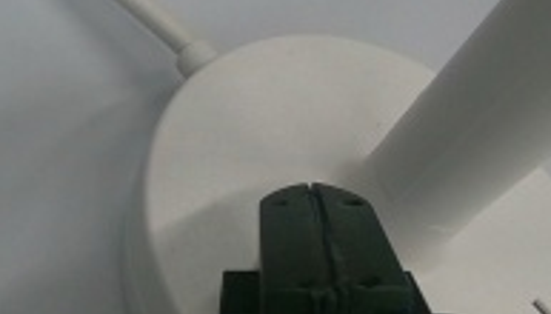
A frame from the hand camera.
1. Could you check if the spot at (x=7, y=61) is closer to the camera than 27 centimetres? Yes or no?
Yes
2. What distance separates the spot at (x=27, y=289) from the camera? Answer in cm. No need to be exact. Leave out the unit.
12
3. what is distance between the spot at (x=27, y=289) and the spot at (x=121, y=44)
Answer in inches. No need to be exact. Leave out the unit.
3
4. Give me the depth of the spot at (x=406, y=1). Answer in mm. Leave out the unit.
226
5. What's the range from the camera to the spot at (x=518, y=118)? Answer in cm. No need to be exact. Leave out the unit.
9
